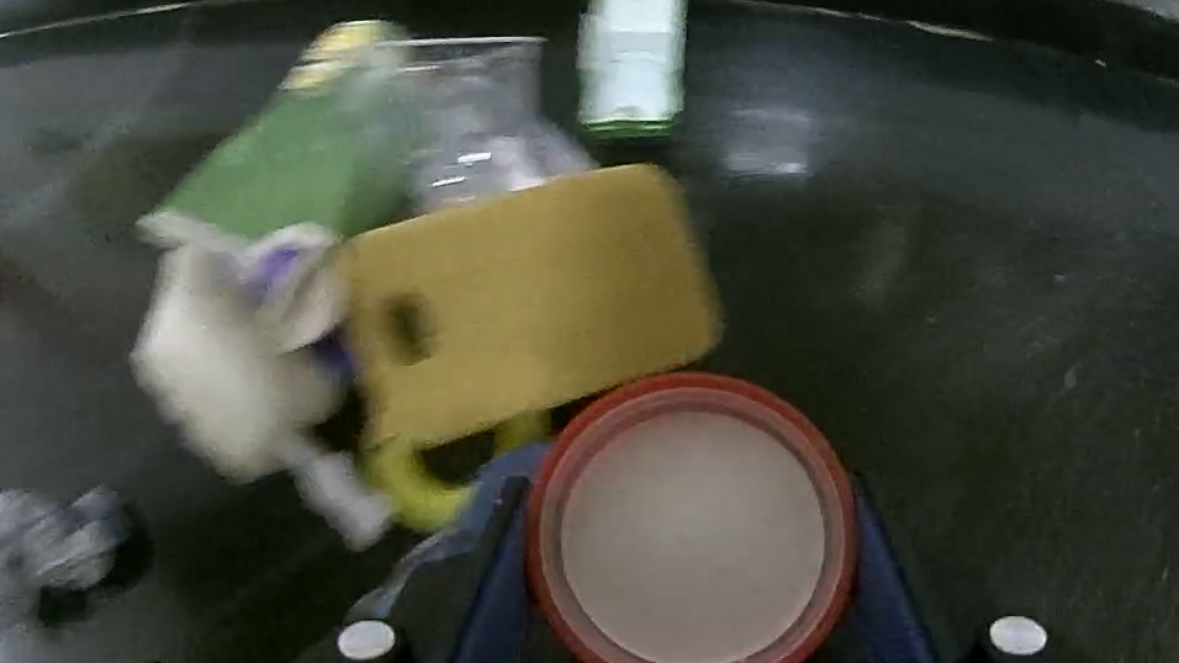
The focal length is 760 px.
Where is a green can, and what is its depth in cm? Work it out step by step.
Pixel: (632, 70)
Endpoints: (577, 52), (685, 56)
Apparent span = √((685 − 577)² + (56 − 52)²) = 108 px
Real span ≈ 4.3 cm
Distance from the camera = focal length × real span ÷ apparent span = 760 × 4.3 ÷ 108 = 30.3 cm
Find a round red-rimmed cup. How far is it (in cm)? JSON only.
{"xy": [691, 539], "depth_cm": 11.0}
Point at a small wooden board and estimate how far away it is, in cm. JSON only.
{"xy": [530, 292], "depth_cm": 21.3}
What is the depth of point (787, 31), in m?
0.318
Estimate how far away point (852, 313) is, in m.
0.260
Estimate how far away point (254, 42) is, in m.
0.328
